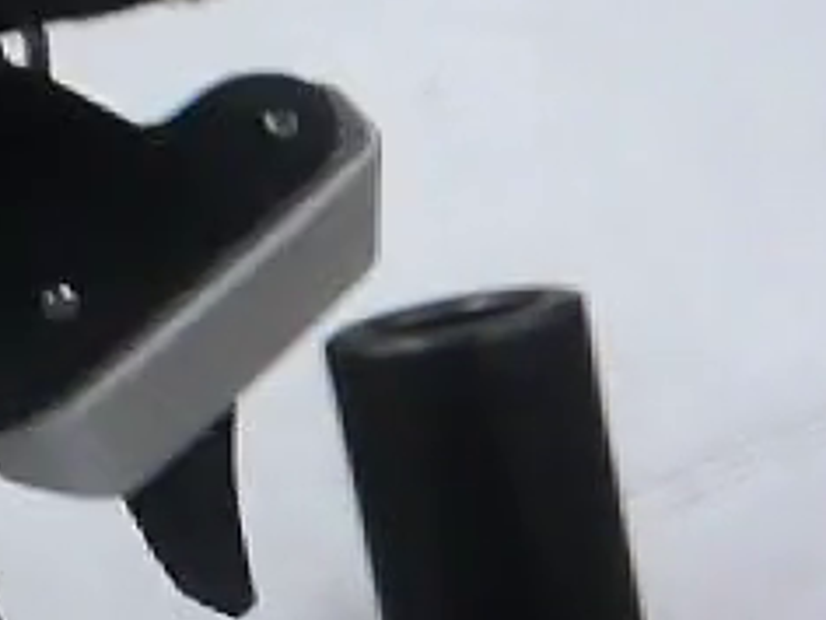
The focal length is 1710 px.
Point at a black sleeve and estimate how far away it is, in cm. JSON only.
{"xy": [495, 555], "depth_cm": 11.1}
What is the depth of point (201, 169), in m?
0.240
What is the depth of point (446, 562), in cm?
11.2
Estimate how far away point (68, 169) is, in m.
0.245
